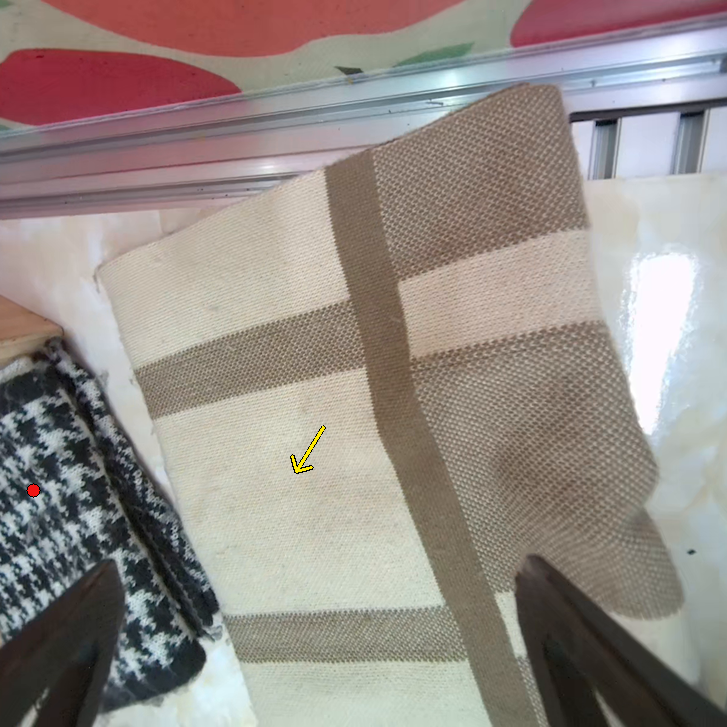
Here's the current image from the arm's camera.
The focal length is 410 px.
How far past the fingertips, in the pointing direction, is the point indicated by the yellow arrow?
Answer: Roughly 10.1 centimeters
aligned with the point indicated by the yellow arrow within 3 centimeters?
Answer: Nope
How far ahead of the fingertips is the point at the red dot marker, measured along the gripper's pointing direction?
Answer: Roughly 13.0 centimeters
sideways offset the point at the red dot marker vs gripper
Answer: Left by 17.6 centimeters
